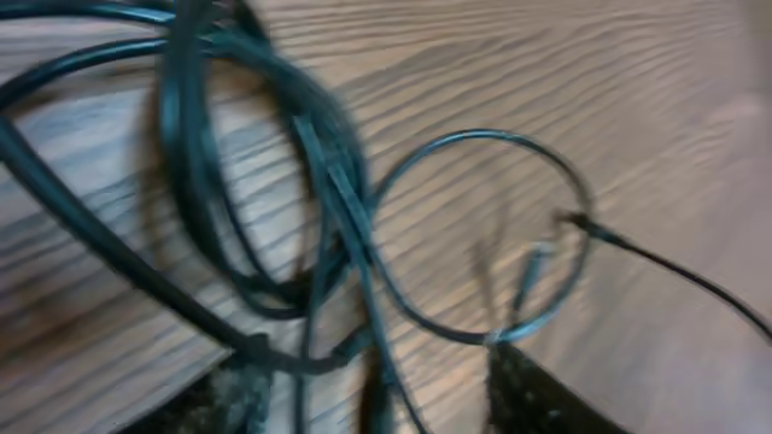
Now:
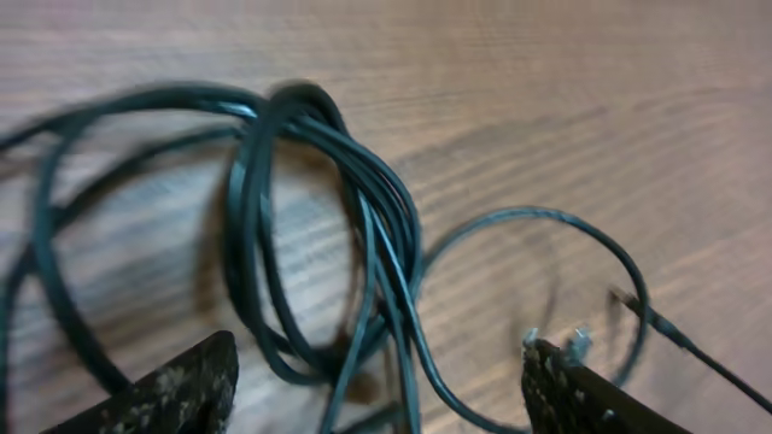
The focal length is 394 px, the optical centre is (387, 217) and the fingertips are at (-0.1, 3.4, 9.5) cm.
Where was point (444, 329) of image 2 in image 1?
[403, 258]
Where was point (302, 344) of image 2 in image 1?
[267, 281]
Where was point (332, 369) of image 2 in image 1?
[295, 303]
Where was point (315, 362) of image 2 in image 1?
[283, 297]
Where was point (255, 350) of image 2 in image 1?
[225, 287]
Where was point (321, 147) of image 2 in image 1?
[251, 68]
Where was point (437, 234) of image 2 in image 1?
[389, 163]
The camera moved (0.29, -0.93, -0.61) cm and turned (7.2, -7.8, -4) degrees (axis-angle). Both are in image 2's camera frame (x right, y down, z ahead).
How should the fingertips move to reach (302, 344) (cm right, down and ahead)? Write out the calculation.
In image 1: (267, 281)
Lens distortion: small
Corrected for the turn = (267, 281) rotated by (-7.2, 7.8, 4) degrees = (315, 323)
Parallax in y = 323 - 344 = -21 px
Pixels from centre = 323 - 217 = 106 px
Depth = (focal length * move down - pixels from centre * move ahead) / parallax = (394 * (-0.93) - 106 * (-0.61)) / (-21) = (-366.42 - (-64.66)) / (-21) = -301.76 / (-21) = 14.4 cm
Right of the camera = (x - centre x) * depth / focal length = (302 - 387) * 14.4 / 394 = -3.1 cm
Down from the camera = (y - centre y) * depth / focal length = (344 - 217) * 14.4 / 394 = 4.6 cm
Offset = (right, down, depth) - fingertips = (-3.1, 4.6, 14.4) - (-0.1, 3.4, 9.5) = (-3.0, 1.2, 4.9) cm
Would the fingertips close on that exact spot? no
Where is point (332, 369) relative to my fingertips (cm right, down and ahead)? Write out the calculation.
In image 1: (295, 303)
Lens distortion: small
Corrected for the turn = (295, 303) rotated by (-7.2, 7.8, 4) degrees = (340, 349)
Parallax in y = 349 - 369 = -20 px
Pixels from centre = 349 - 217 = 132 px
Depth = (focal length * move down - pixels from centre * move ahead) / parallax = (394 * (-0.93) - 132 * (-0.61)) / (-20) = (-366.42 - (-80.52)) / (-20) = -285.9 / (-20) = 14.3 cm
Right of the camera = (x - centre x) * depth / focal length = (332 - 387) * 14.3 / 394 = -2.0 cm
Down from the camera = (y - centre y) * depth / focal length = (369 - 217) * 14.3 / 394 = 5.5 cm
Offset = (right, down, depth) - fingertips = (-2.0, 5.5, 14.3) - (-0.1, 3.4, 9.5) = (-1.9, 2.1, 4.8) cm
Would the fingertips close on that exact spot? no
